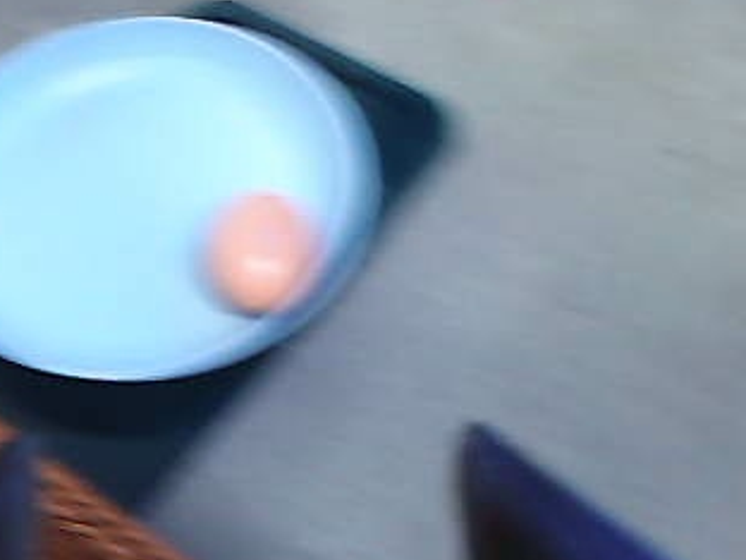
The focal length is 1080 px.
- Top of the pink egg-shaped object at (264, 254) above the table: 29 millimeters
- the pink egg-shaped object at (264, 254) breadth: 48 millimeters
